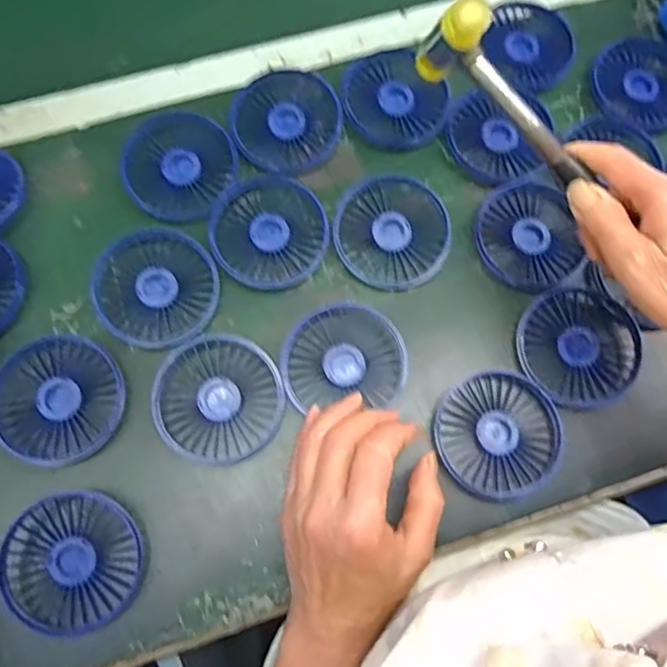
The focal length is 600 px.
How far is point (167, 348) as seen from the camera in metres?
0.433

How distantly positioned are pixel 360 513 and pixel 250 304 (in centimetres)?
18.4

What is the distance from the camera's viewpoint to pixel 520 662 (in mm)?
249

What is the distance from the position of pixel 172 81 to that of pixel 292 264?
0.662 ft

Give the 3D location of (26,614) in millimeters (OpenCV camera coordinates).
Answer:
(-196, 180, 384)

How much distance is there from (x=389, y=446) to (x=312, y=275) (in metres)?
0.161

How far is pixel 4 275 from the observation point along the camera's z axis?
43.9 centimetres

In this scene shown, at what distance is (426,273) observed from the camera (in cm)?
45.0

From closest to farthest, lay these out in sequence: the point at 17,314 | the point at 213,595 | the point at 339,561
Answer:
1. the point at 339,561
2. the point at 213,595
3. the point at 17,314

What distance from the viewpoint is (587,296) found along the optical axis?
17.65 inches

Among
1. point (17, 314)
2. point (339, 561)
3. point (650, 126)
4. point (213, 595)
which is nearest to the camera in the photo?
point (339, 561)

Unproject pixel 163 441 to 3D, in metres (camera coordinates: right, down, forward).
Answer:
(-0.117, 0.074, 0.414)

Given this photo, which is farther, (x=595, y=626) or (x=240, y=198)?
(x=240, y=198)

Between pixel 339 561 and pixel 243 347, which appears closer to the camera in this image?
pixel 339 561

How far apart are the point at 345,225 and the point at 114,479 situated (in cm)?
25.0

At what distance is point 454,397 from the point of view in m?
0.427

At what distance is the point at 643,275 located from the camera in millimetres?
329

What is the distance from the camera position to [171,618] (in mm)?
391

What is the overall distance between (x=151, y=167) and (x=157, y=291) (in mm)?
100

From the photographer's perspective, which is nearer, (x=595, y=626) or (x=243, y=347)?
(x=595, y=626)

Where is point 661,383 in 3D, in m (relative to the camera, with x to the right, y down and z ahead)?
(0.244, 0.037, 0.442)

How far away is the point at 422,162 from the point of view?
486 millimetres

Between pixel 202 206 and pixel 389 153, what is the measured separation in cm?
15.7
